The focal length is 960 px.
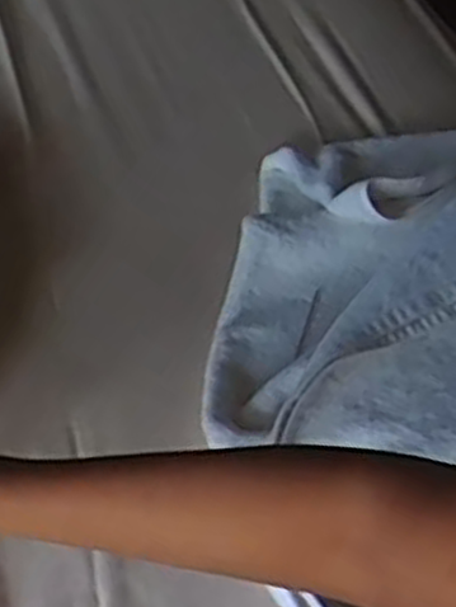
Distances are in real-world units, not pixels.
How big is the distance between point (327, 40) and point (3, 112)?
362 mm

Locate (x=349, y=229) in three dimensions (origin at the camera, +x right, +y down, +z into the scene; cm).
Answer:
(10.3, -6.3, 80.0)

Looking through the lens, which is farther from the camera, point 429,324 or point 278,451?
point 429,324

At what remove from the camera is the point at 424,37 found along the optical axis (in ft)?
3.45

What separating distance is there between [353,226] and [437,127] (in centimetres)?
19.2

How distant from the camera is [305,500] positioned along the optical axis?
0.45 m

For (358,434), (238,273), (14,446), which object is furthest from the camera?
(238,273)

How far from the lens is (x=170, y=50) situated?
41.21 inches

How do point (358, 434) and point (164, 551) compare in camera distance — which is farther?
point (358, 434)

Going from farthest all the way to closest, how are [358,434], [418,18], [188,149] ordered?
[418,18]
[188,149]
[358,434]

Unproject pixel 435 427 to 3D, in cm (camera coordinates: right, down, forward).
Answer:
(14.0, 8.3, 63.8)

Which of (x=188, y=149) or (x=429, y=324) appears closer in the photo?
(x=429, y=324)

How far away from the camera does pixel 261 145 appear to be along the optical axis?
36.93 inches

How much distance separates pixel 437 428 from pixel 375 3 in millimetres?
624

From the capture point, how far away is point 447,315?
67.1 cm

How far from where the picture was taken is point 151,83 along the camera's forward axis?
1.00 meters

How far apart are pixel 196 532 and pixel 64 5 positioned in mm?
803

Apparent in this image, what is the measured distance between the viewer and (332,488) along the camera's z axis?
44.7cm

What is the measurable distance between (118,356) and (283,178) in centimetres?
24.6

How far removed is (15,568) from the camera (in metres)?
0.63

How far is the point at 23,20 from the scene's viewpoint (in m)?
1.09

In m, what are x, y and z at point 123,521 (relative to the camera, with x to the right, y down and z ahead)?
(-0.051, 0.107, 0.480)

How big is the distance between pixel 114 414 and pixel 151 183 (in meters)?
0.29
